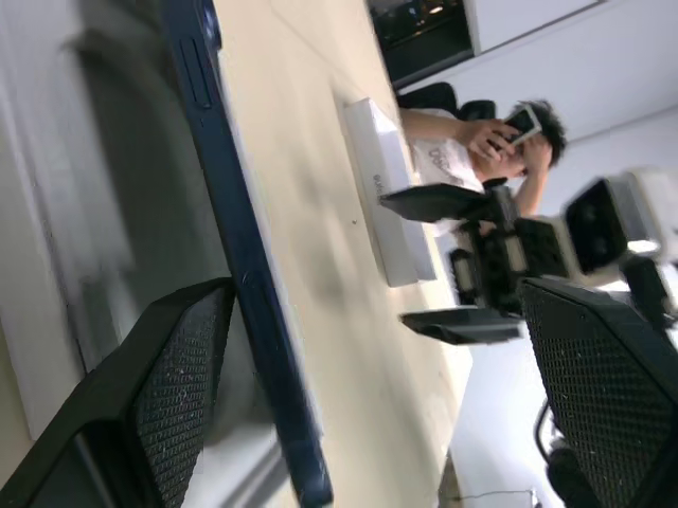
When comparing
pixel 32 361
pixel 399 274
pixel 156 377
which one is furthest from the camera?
pixel 399 274

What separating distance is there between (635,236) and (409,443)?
0.224 meters

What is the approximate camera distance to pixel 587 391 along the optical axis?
73mm

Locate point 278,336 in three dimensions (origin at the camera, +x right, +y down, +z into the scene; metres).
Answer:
(-0.014, 0.019, 0.099)

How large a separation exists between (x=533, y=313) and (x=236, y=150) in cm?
8.0

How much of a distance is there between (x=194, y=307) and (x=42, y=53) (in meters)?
0.094

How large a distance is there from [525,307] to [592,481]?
40 millimetres

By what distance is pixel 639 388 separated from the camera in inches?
2.37

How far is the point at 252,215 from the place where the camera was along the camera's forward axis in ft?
0.324

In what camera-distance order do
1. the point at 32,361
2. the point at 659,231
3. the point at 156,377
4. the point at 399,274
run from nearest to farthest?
the point at 156,377, the point at 32,361, the point at 659,231, the point at 399,274

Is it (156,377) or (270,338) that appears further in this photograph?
(270,338)

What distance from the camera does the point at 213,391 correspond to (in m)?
0.086

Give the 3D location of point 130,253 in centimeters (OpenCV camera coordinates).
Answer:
(-6.0, -0.1, 11.9)

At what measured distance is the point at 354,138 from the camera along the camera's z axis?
404 mm

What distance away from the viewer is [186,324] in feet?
0.240

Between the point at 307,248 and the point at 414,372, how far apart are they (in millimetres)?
192

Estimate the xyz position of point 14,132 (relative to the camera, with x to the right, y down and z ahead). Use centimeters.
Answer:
(-8.0, -3.0, 10.1)

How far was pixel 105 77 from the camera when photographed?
13.2 centimetres

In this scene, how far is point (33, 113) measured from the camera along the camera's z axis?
4.19 inches

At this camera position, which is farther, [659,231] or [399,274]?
[399,274]

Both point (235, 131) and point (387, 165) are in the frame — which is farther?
point (387, 165)

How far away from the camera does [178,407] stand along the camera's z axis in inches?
2.68

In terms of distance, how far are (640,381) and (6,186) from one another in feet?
0.430
